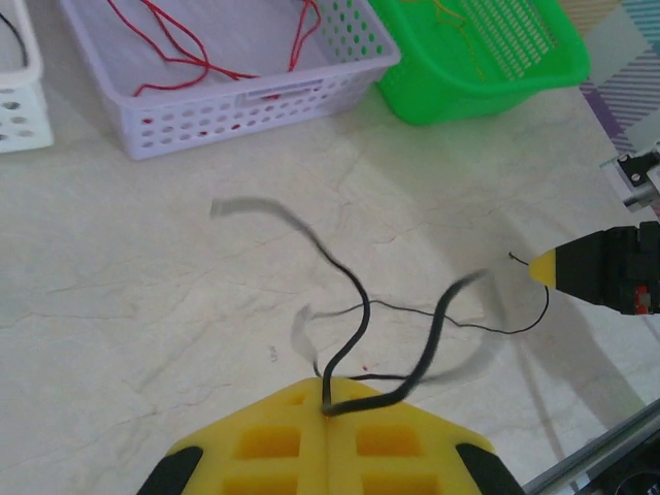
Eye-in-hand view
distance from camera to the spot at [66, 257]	281 millimeters
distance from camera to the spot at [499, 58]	537 millimeters
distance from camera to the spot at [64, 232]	286 millimeters
